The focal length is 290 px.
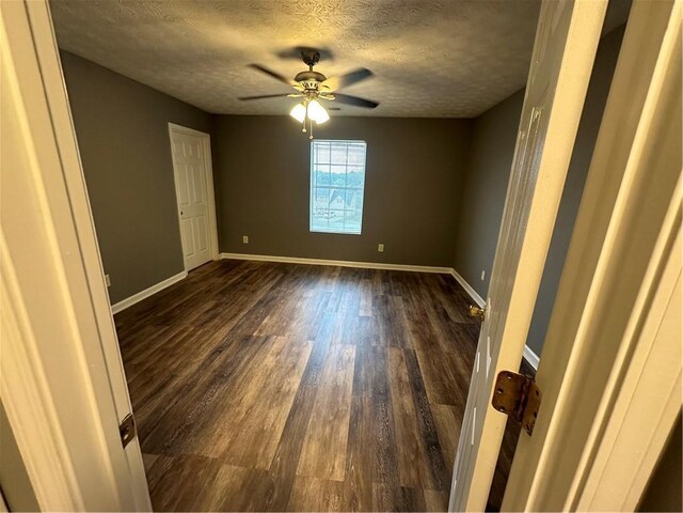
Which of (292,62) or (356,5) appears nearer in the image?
(356,5)

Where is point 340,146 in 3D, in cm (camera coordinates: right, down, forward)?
(-1, -171, 453)

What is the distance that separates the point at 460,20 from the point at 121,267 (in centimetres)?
365

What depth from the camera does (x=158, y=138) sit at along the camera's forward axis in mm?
3441

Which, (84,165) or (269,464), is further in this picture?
(84,165)

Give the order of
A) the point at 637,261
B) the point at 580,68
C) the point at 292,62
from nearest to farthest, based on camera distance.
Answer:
the point at 637,261 → the point at 580,68 → the point at 292,62

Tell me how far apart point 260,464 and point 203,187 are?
406cm

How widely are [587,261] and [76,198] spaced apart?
84 cm

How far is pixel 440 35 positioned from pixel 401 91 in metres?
1.18

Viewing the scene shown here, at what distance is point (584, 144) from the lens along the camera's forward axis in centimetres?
172

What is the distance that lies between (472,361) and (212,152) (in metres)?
4.58

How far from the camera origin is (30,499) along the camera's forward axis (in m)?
0.55

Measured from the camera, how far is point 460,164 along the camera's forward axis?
4.31 meters

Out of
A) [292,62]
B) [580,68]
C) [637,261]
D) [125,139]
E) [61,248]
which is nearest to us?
[637,261]

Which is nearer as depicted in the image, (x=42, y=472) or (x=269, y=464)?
(x=42, y=472)

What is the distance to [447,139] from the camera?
13.9 feet

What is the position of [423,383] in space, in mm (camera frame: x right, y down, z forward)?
(600, 929, 2129)

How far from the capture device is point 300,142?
450cm

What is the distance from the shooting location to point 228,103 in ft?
12.3

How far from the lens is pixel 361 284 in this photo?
4.07m

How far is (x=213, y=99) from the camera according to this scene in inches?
143

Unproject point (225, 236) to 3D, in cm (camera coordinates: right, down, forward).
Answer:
(-200, -34, 502)

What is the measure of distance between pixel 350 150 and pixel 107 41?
3.03 meters
